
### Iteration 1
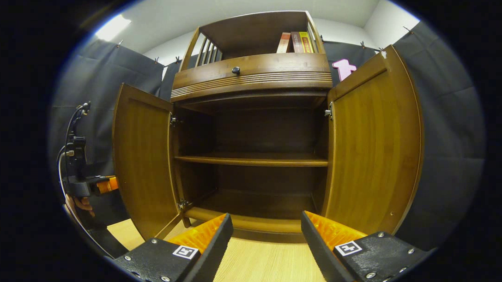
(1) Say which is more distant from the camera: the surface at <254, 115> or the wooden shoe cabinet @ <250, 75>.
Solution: In this photo, of the surface at <254, 115> and the wooden shoe cabinet @ <250, 75>, the more distant one is the surface at <254, 115>.
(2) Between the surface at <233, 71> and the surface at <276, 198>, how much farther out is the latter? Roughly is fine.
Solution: How much farther the surface at <276, 198> is than the surface at <233, 71> from the camera: 33 cm.
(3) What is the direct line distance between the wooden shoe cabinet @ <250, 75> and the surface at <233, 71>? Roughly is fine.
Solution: The wooden shoe cabinet @ <250, 75> and the surface at <233, 71> are 6 cm apart.
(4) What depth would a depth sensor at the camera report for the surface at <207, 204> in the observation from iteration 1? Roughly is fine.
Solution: The estimated depth of the surface at <207, 204> in the observation from iteration 1 from the camera is 66 cm.

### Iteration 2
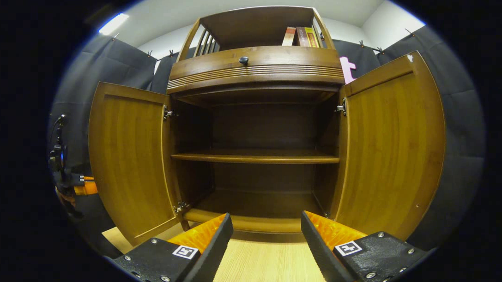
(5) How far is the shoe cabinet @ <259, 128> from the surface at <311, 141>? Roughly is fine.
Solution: The estimated distance from the surface at <311, 141> to the shoe cabinet @ <259, 128> is 29 cm.
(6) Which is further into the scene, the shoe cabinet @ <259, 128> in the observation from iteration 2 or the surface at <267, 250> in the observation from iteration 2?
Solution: Of the pair the shoe cabinet @ <259, 128> in the observation from iteration 2 and the surface at <267, 250> in the observation from iteration 2, the one farther out is the shoe cabinet @ <259, 128> in the observation from iteration 2.
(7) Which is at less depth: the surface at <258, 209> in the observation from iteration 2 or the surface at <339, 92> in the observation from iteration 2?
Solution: Of the surface at <258, 209> in the observation from iteration 2 and the surface at <339, 92> in the observation from iteration 2, the shallower in depth is the surface at <339, 92> in the observation from iteration 2.
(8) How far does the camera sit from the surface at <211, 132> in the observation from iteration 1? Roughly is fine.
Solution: The depth of the surface at <211, 132> in the observation from iteration 1 is 85 cm.
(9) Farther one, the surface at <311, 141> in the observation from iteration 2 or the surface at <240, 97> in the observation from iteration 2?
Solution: Between the surface at <311, 141> in the observation from iteration 2 and the surface at <240, 97> in the observation from iteration 2, the one lying at greater depth is the surface at <311, 141> in the observation from iteration 2.
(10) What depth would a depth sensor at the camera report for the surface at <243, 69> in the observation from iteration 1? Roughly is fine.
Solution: The surface at <243, 69> in the observation from iteration 1 has a depth from the camera of 45 cm.
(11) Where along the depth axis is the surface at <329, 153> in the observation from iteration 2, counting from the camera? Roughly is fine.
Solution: The depth of the surface at <329, 153> in the observation from iteration 2 is 47 cm.
